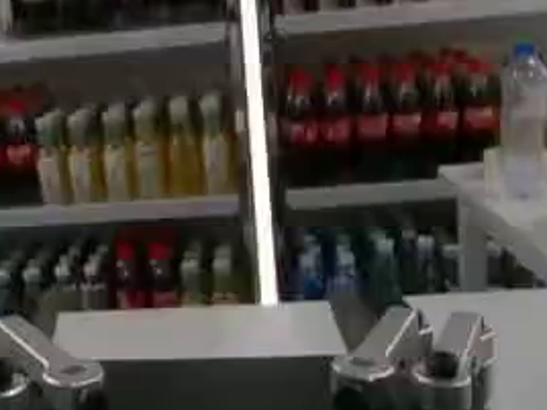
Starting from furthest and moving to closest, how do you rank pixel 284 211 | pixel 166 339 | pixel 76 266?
1. pixel 76 266
2. pixel 284 211
3. pixel 166 339

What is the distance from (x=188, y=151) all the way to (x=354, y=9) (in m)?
0.445

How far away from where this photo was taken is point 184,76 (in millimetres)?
1723

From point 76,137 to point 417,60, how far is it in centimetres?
77.2

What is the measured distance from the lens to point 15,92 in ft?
5.116

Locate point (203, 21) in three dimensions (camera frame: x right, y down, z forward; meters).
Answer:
(-0.153, -0.392, 1.418)

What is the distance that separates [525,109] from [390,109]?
42.3 centimetres

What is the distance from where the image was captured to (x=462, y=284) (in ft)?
4.276

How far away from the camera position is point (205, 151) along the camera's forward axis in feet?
4.676

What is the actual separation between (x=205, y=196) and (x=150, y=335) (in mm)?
799

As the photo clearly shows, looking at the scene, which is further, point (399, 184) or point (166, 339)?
point (399, 184)

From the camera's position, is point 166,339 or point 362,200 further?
point 362,200

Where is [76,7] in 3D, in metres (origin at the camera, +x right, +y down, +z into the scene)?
(-0.428, -0.428, 1.400)

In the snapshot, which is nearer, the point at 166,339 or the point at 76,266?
the point at 166,339

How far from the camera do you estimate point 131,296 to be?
146.4cm

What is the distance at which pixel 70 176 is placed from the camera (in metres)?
1.437

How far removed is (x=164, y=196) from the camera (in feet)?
4.736

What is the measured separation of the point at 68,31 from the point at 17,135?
0.255 metres

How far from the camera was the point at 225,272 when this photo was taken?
147.2cm

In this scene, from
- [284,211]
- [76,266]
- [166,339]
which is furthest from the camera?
[76,266]

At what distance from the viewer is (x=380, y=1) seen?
4.681 feet

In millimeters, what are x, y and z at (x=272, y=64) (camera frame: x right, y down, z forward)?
(-6, -270, 1295)

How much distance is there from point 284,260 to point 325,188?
0.167 meters
